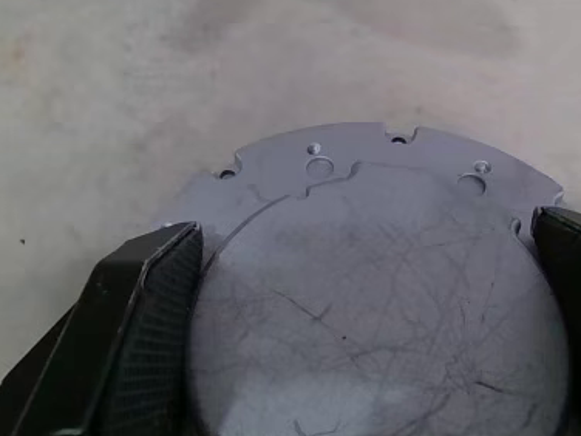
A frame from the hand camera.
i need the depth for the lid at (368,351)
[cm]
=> 8.8 centimetres.
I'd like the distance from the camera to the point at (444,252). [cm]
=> 9.6 centimetres.
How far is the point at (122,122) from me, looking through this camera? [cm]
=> 14.2 centimetres.
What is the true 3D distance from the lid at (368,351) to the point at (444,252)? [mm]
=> 21 millimetres.
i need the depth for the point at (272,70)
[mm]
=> 151 millimetres.
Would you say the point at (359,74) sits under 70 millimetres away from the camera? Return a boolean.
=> False
